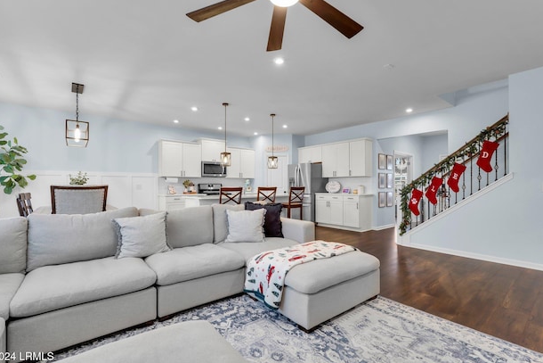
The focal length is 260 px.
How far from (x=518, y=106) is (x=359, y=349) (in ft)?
13.2

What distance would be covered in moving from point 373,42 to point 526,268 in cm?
360

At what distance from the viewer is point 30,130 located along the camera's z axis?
500cm

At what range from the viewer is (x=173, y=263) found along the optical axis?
2273 mm

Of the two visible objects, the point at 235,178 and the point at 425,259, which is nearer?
the point at 425,259

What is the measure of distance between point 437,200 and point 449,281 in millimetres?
2349

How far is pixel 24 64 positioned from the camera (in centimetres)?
324

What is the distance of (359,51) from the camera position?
9.96 ft

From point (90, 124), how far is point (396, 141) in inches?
290

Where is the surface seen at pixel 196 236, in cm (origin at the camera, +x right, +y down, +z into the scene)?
(-85, 62, 296)

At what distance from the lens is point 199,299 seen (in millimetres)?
2365

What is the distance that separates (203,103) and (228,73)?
4.55 ft

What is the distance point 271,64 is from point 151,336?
3.12 metres

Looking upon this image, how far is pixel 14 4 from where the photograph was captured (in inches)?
86.3

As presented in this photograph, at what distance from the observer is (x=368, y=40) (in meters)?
2.82

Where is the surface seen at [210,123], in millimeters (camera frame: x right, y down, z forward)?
(-1480, -1401, 6392)

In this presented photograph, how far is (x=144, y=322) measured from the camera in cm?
209

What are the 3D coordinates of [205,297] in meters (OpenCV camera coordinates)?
(-0.61, 1.05, 2.39)

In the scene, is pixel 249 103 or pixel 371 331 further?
pixel 249 103

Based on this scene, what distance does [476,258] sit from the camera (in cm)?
403

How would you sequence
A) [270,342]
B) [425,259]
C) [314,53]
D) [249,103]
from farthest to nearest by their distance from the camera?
1. [249,103]
2. [425,259]
3. [314,53]
4. [270,342]

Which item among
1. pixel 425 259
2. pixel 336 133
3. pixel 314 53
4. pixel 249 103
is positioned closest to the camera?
pixel 314 53

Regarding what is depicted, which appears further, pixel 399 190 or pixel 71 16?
pixel 399 190
